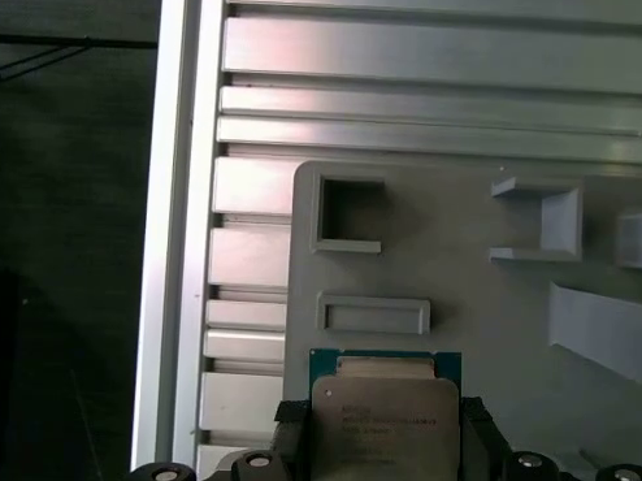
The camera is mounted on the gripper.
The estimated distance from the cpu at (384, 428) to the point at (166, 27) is 24.9 centimeters.
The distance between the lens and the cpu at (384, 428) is 14.9 centimeters.
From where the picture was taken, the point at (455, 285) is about 27.4 centimeters away.
